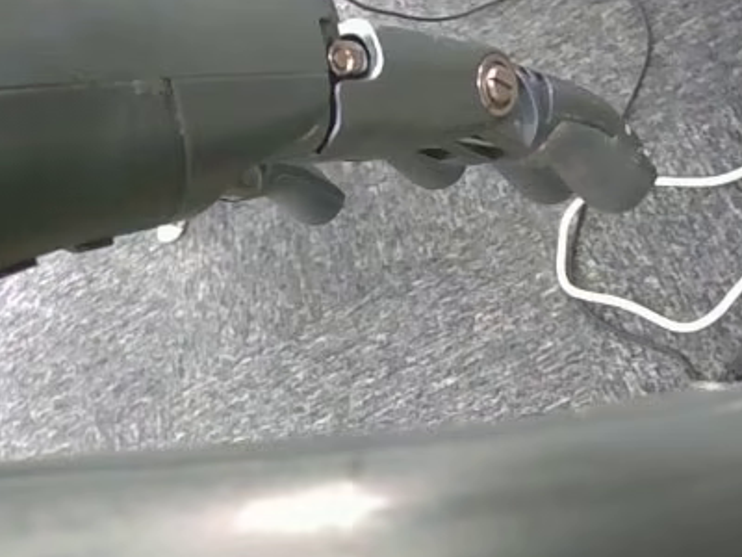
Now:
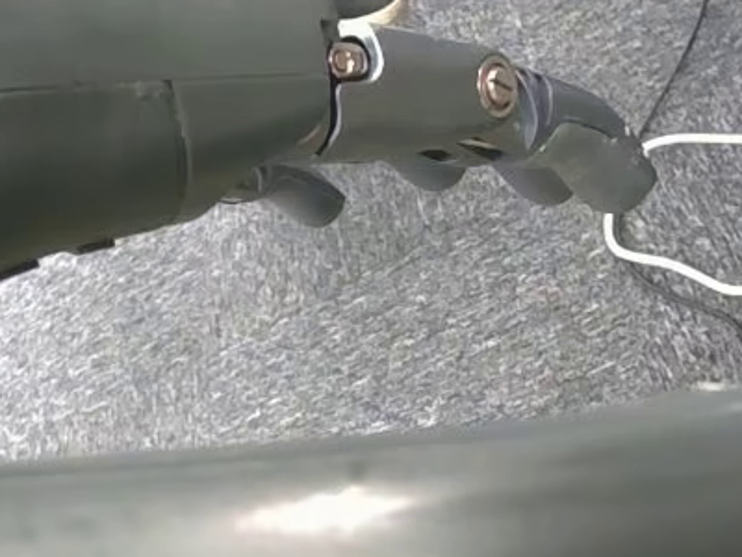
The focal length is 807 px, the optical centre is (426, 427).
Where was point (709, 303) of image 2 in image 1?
[658, 340]
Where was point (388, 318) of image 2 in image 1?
[349, 357]
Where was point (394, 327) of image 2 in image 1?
[354, 366]
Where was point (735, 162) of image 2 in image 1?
[680, 204]
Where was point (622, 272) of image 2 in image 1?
[575, 310]
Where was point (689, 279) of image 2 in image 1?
[638, 316]
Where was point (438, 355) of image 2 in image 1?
[398, 393]
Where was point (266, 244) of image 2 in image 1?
[228, 284]
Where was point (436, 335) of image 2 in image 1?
[396, 373]
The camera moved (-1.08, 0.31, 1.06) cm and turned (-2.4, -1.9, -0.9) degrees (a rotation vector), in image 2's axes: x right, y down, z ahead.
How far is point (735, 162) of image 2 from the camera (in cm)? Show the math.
In image 1: (680, 204)
Lens distortion: small
Corrected for the turn = (680, 204) rotated by (2.4, 1.9, 0.9) degrees = (717, 169)
Shift in x = 717 - 735 = -18 px
Pixels from centre = 717 - 426 = 291 px
Depth = (focal length * move right - pixels from centre * move ahead) / shift = (807 * (-1.08) - 291 * 1.06) / (-18) = (-871.56 - 308.46) / (-18) = -1180.02 / (-18) = 65.6 cm
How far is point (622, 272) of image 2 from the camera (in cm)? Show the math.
In image 1: (575, 310)
Lens distortion: small
Corrected for the turn = (575, 310) rotated by (2.4, 1.9, 0.9) degrees = (606, 277)
Shift in x = 606 - 622 = -16 px
Pixels from centre = 606 - 426 = 180 px
Depth = (focal length * move right - pixels from centre * move ahead) / shift = (807 * (-1.08) - 180 * 1.06) / (-16) = (-871.56 - 190.8) / (-16) = -1062.36 / (-16) = 66.4 cm
